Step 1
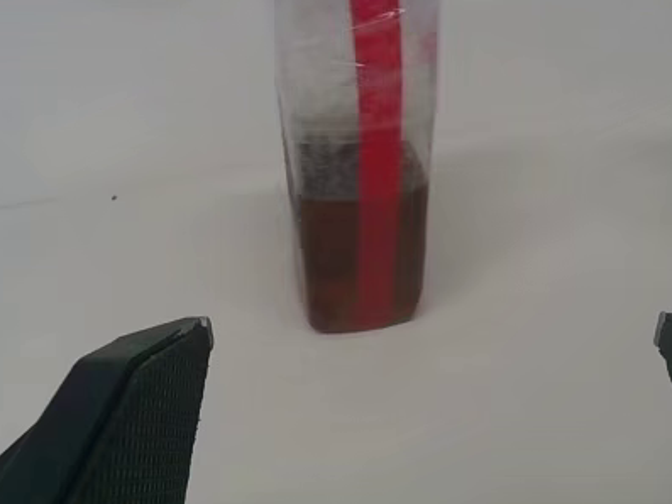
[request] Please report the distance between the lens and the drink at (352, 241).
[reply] Depth: 21.5 cm.
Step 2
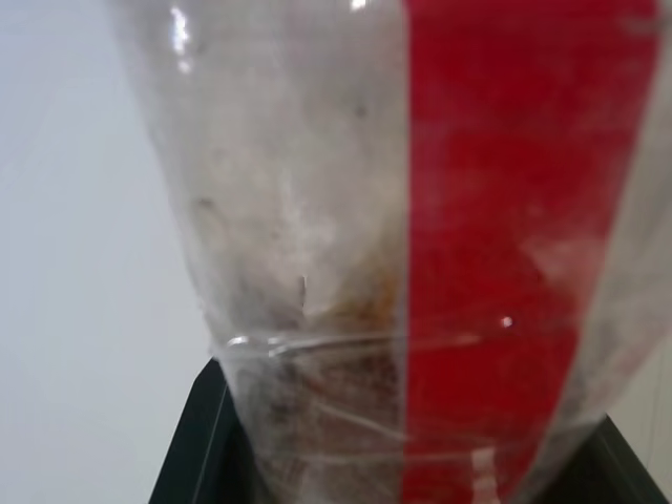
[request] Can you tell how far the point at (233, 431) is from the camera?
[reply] Estimated at 6.5 cm.
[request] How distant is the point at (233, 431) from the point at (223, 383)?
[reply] Somewhere around 0.8 cm.
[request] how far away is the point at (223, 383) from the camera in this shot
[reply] Approximately 7.0 cm.
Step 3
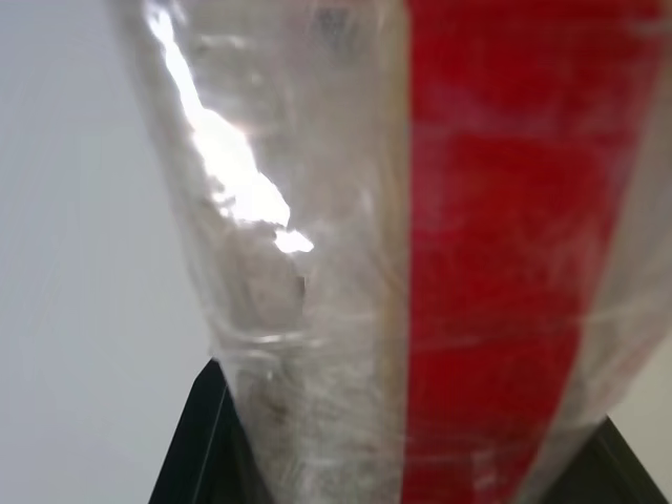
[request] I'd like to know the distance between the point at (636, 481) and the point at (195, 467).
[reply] 7.0 cm or so.
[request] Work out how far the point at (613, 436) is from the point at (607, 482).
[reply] Around 0.7 cm.
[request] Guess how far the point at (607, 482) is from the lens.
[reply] The depth is 6.7 cm.
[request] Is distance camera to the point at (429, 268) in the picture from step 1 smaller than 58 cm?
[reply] yes
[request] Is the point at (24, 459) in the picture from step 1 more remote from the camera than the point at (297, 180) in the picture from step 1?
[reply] no
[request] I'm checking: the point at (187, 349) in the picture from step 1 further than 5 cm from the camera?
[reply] yes
